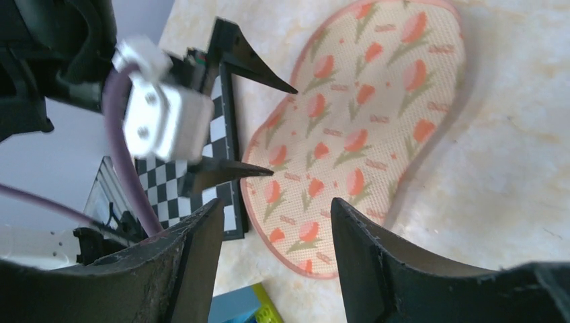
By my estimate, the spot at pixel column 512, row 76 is 25.7 cm from the camera.
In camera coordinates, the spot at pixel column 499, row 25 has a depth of 26.6 cm.
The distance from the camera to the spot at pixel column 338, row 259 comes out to 13.0 cm.
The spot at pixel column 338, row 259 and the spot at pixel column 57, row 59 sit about 23.5 cm from each other.
